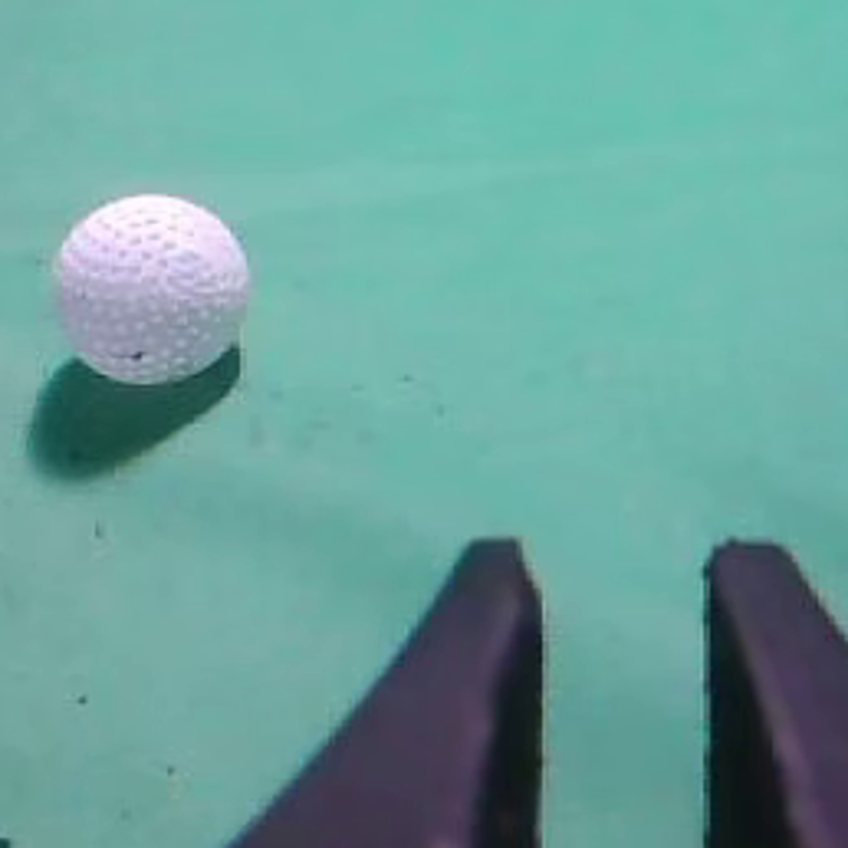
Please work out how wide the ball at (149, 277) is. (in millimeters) 37 millimeters
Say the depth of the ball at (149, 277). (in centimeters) 32 centimeters
